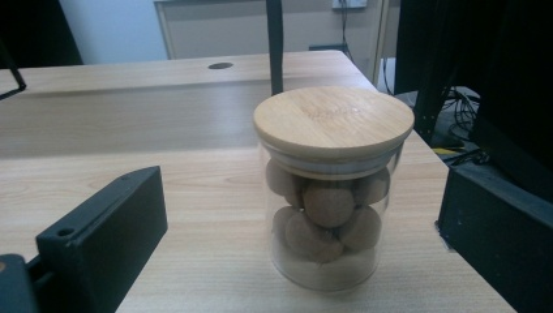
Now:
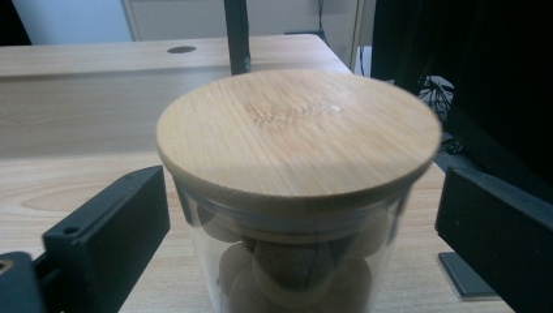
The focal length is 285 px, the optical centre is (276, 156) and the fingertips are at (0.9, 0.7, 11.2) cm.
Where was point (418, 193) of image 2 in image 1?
[421, 180]
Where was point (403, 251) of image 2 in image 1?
[408, 220]
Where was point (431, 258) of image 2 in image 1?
[429, 225]
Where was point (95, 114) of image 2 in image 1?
[156, 119]
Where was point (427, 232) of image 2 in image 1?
[427, 208]
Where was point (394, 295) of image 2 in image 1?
[399, 247]
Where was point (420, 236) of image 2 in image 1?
[422, 211]
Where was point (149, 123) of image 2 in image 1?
[200, 127]
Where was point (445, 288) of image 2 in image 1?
[438, 244]
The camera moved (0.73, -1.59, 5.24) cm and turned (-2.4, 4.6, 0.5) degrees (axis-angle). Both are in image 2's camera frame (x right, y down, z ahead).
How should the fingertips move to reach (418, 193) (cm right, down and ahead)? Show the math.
Same point in image 1: (421, 180)
Lens distortion: small
Without the rotation = (421, 180) rotated by (2.4, -4.6, -0.5) degrees = (393, 166)
Parallax in y = 166 - 193 = -27 px
Pixels from centre = 166 - 156 = 10 px
Depth = (focal length * move down - pixels from centre * move ahead) / parallax = (285 * (-1.59) - 10 * 5.24) / (-27) = (-453.15 - 52.4) / (-27) = -505.55 / (-27) = 18.7 cm
Right of the camera = (x - centre x) * depth / focal length = (418 - 276) * 18.7 / 285 = 9.3 cm
Down from the camera = (y - centre y) * depth / focal length = (193 - 156) * 18.7 / 285 = 2.4 cm
Offset = (right, down, depth) - fingertips = (9.3, 2.4, 18.7) - (0.9, 0.7, 11.2) = (8.4, 1.7, 7.5) cm
If I closed now, would that point be between the fingertips? no
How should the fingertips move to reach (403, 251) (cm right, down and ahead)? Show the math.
Same point in image 1: (408, 220)
Lens distortion: small
Without the rotation = (408, 220) rotated by (2.4, -4.6, -0.5) degrees = (381, 205)
Parallax in y = 205 - 251 = -46 px
Pixels from centre = 205 - 156 = 49 px
Depth = (focal length * move down - pixels from centre * move ahead) / parallax = (285 * (-1.59) - 49 * 5.24) / (-46) = (-453.15 - 256.76) / (-46) = -709.91 / (-46) = 15.4 cm
Right of the camera ~ 7.0 cm
Down from the camera ~ 5.2 cm
Offset = (right, down, depth) - fingertips = (7.0, 5.2, 15.4) - (0.9, 0.7, 11.2) = (6.1, 4.5, 4.2) cm
If I closed now, would that point be between the fingertips? no
